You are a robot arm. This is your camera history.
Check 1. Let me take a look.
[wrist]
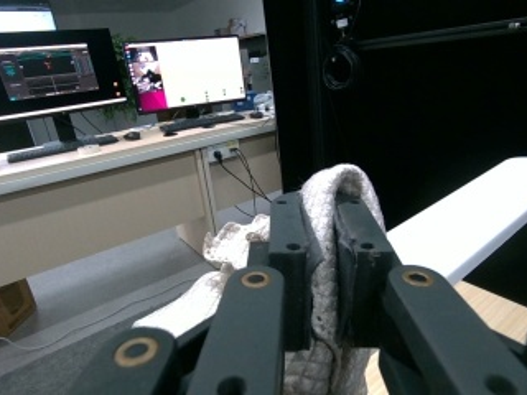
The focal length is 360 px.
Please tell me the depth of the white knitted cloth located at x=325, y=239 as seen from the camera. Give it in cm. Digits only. 9
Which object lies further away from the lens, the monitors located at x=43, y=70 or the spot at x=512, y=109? monitors located at x=43, y=70
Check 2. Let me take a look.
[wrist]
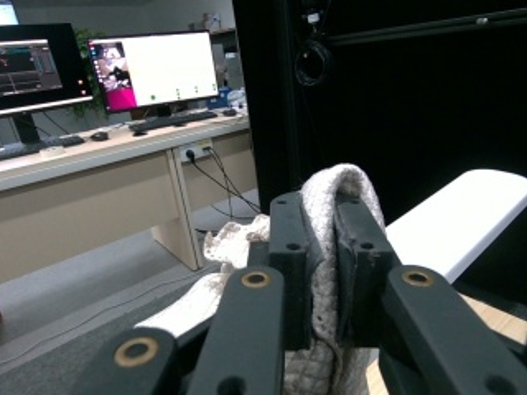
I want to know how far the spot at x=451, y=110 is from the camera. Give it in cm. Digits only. 112
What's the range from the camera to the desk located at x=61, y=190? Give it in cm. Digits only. 146
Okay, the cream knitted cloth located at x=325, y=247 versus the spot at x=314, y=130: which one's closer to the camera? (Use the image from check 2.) cream knitted cloth located at x=325, y=247
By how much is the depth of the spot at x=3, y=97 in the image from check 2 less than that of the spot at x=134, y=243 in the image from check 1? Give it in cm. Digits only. 80
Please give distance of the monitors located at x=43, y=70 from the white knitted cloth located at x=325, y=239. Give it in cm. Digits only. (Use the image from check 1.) 198
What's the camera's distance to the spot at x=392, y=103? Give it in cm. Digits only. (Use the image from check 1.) 135
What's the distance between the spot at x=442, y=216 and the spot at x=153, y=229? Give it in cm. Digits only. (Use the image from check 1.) 167
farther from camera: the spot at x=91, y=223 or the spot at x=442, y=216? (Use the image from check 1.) spot at x=91, y=223
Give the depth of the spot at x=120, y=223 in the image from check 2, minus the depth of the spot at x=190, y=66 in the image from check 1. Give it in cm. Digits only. -32
